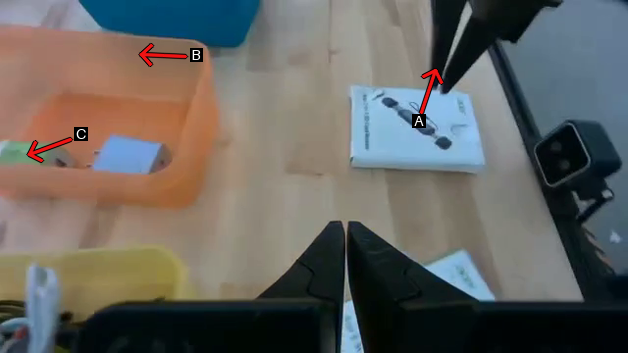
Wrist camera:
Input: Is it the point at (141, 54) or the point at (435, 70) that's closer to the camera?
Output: The point at (435, 70) is nearer the lens.
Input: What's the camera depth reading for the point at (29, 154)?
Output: The depth is 0.240 metres.
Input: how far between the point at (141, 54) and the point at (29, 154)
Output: They're about 0.117 metres apart.
